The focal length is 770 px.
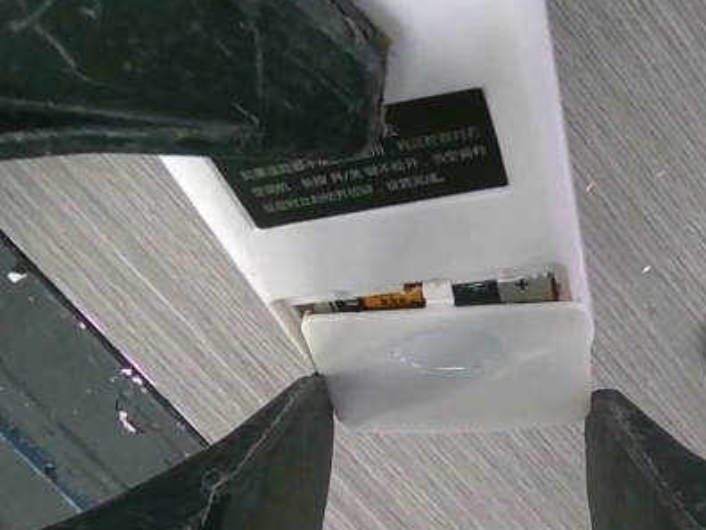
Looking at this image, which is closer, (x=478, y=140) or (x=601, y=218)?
(x=478, y=140)

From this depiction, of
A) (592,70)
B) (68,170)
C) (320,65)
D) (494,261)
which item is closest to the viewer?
(320,65)

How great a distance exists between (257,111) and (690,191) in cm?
19.9

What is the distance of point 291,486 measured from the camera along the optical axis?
0.113 metres

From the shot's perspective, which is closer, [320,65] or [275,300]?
[320,65]

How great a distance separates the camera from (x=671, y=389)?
260 millimetres

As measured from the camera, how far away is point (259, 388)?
0.975 feet

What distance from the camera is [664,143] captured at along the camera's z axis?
0.786 feet

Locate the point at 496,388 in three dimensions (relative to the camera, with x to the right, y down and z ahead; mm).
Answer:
(26, 22, 137)

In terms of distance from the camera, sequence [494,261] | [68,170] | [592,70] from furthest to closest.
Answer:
[68,170] > [592,70] > [494,261]

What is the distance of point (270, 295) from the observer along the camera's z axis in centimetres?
12.6

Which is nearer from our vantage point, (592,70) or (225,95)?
(225,95)

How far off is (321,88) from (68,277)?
244mm

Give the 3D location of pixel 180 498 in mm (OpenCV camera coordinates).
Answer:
(-19, 26, 89)

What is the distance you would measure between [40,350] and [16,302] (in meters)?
0.020

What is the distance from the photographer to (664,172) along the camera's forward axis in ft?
0.794

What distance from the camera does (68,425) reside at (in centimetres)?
31.9

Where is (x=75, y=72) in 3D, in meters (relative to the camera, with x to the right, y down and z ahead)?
(-0.026, -0.018, 0.081)

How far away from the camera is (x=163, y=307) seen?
29.7cm

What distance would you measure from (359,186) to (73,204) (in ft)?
0.701

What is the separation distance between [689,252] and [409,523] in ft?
0.491

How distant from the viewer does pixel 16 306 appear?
30.9cm

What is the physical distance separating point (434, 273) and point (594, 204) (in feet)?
0.493
